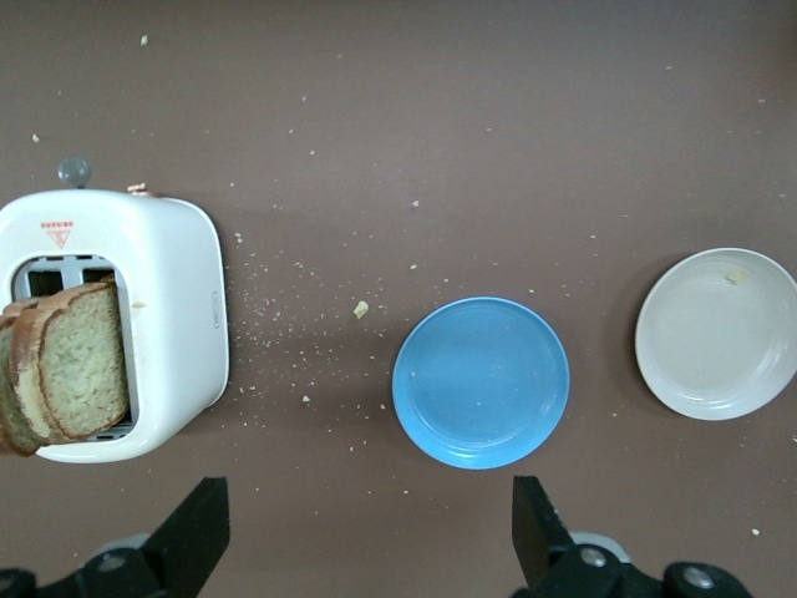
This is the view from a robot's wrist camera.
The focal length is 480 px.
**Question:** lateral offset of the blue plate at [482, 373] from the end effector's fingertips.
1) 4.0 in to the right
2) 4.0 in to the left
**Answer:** 1

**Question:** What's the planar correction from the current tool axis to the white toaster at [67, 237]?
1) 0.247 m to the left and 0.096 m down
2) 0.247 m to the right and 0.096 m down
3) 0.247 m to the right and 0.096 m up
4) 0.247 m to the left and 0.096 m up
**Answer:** 4

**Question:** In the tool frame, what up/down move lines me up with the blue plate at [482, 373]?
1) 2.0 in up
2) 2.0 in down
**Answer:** 2

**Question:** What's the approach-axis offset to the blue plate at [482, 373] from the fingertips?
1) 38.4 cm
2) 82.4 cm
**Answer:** 1

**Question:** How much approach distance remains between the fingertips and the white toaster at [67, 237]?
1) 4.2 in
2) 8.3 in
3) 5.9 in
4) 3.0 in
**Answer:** 2

